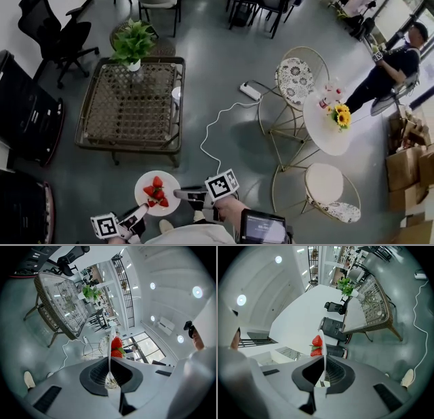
closest to cam between the point at (x=80, y=360) and the point at (x=138, y=330)?
Answer: point at (x=80, y=360)
dist the point at (x=80, y=360) to the point at (x=138, y=330) (metres)? Number only.
Answer: 5.94
what depth is the point at (x=133, y=297) at
I need it in metres. Number only.
Answer: 4.25
Estimate the distance between the camera and the point at (x=124, y=330). I need it in metres. Number only.
Answer: 5.84
